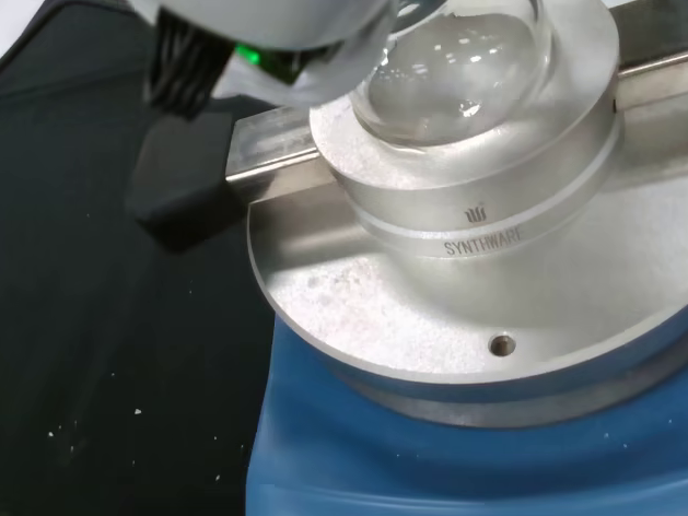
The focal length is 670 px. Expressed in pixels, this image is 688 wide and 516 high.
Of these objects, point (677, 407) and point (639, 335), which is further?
point (677, 407)

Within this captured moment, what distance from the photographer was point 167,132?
20.9 centimetres

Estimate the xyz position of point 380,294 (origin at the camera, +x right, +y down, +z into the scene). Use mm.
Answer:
(9, 10, 173)

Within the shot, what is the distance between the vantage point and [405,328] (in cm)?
16.5

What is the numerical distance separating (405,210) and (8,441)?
0.850 ft

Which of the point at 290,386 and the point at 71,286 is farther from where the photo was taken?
the point at 71,286

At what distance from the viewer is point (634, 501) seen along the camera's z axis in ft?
0.50

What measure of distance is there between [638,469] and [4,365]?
0.32 meters

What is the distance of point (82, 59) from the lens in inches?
20.94

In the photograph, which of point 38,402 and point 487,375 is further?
point 38,402

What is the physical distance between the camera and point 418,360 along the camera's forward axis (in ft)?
0.52

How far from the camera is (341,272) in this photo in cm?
18.3

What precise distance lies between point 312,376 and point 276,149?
71 mm

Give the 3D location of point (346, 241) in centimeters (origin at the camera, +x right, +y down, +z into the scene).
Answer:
(0.1, -0.5, 18.8)

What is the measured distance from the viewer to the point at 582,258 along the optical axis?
0.16 m

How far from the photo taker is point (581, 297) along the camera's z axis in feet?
0.50

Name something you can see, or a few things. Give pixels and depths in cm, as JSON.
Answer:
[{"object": "heater", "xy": [433, 323], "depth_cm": 16.2}]

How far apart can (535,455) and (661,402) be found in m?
0.03
